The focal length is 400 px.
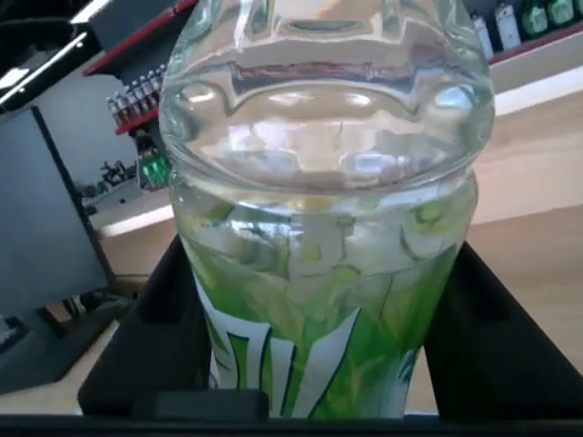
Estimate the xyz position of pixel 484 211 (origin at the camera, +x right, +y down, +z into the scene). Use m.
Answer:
(0.224, -0.008, 0.468)

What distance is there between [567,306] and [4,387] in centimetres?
80.9

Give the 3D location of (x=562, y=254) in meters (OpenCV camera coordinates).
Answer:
(0.254, 0.034, 0.375)

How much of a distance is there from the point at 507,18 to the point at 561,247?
4.872 feet

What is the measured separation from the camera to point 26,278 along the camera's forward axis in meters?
0.617

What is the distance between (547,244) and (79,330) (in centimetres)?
73.4

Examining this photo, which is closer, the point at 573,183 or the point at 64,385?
the point at 573,183

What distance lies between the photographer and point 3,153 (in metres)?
0.565

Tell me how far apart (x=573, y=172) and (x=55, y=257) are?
0.674 meters

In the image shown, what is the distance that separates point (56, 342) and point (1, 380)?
113 mm

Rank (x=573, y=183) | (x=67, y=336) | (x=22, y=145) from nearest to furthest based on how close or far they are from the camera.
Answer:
1. (x=573, y=183)
2. (x=22, y=145)
3. (x=67, y=336)

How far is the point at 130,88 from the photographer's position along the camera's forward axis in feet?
6.809

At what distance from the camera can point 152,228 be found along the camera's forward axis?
698 mm

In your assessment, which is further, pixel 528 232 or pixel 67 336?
pixel 67 336

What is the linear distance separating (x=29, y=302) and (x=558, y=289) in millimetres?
716

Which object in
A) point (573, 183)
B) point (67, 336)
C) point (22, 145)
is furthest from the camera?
point (67, 336)

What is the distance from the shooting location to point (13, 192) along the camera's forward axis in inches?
22.72

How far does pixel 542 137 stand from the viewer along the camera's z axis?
1.328ft

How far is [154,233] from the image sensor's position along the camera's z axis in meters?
0.701

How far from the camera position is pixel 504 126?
41.3 cm

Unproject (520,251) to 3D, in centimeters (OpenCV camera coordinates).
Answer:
(23.1, 3.4, 40.4)

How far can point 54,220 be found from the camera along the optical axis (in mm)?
565

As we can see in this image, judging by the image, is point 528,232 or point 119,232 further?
point 119,232
